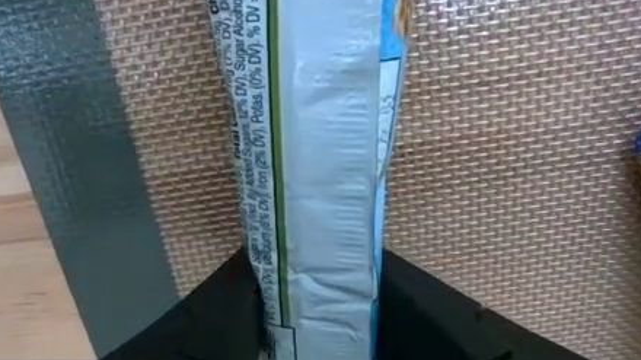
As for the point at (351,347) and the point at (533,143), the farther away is the point at (533,143).
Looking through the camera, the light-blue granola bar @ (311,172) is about 76 mm away.
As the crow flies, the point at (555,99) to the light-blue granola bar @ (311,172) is 74 mm.
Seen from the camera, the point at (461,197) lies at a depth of 126 mm.
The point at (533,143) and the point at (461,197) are 22 mm apart.
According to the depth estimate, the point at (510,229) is 130 mm from the camera.
